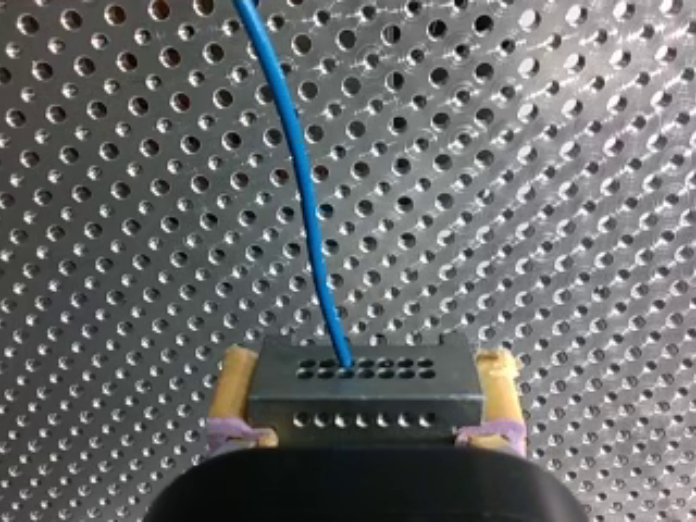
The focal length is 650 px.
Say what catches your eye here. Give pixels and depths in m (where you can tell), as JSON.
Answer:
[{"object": "connector", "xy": [368, 401]}, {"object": "table", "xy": [601, 218], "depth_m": 0.326}]

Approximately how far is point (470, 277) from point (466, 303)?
0.016 metres

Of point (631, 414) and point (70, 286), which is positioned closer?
point (70, 286)

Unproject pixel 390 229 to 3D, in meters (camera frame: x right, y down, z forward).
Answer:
(0.022, -0.016, 0.335)

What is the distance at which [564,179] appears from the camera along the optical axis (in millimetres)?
317

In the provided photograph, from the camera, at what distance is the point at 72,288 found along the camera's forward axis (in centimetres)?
35.6

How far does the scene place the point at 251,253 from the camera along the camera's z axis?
1.134 feet

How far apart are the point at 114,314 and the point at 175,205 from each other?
7.7cm

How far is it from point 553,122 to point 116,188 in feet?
0.705

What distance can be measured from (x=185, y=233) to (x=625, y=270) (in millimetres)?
230

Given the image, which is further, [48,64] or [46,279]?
[46,279]

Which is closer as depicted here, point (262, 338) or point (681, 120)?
point (681, 120)

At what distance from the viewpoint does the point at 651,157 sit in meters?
0.311

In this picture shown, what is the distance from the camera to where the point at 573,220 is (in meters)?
0.327

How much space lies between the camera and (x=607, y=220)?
33.2 cm

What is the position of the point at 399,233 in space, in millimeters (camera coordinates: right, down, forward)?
(26, -14, 334)

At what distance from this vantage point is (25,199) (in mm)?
334

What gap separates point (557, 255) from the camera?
33.5cm
